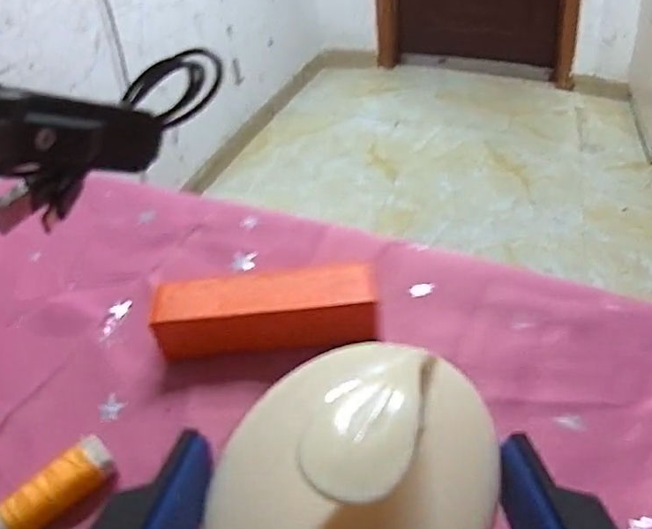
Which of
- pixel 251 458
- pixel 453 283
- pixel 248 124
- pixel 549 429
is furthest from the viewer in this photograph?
pixel 248 124

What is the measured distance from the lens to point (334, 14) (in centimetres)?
236.6

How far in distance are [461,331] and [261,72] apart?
1.958 meters

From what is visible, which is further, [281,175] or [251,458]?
[281,175]

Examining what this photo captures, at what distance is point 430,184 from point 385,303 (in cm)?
148.4

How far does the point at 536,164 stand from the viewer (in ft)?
5.631

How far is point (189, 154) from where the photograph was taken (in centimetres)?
164.6

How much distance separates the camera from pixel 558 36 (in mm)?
2108

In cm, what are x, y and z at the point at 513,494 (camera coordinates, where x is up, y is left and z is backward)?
(-4.5, -3.7, -9.6)

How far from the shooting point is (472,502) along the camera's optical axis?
3.76 inches

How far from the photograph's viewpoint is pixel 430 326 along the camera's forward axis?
22.3 centimetres

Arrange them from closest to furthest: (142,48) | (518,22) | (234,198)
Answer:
(142,48) < (234,198) < (518,22)

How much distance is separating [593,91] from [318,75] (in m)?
1.255

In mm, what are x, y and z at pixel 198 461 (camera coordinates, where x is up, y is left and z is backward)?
(-40, 27, -106)

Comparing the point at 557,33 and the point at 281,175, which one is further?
the point at 557,33

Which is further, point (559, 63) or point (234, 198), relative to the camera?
point (559, 63)

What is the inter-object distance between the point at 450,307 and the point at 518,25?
2.350m

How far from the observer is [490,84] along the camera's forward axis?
2.237 meters

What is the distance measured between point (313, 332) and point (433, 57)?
245.7 cm

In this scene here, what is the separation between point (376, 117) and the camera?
2.041 metres

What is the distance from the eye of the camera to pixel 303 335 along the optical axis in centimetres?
21.5

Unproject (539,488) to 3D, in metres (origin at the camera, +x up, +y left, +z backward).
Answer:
(-0.041, -0.039, -0.089)

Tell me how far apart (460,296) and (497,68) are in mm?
2379
